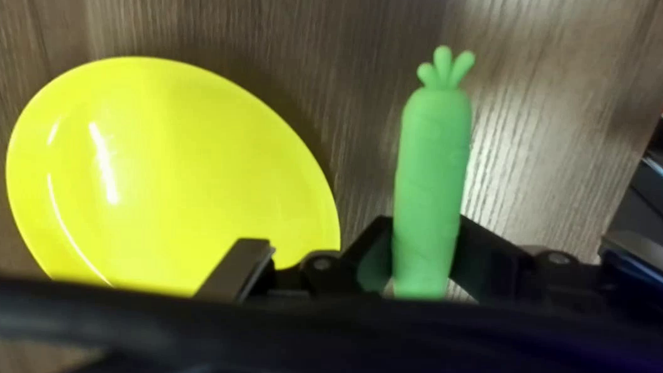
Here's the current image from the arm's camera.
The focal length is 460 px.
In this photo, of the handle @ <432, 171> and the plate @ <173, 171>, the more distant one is the plate.
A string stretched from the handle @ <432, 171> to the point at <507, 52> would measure 112 mm.
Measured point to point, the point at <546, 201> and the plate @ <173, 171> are 204 mm apart.
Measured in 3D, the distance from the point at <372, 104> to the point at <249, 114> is 63 mm.
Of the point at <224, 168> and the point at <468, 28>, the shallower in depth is the point at <468, 28>.
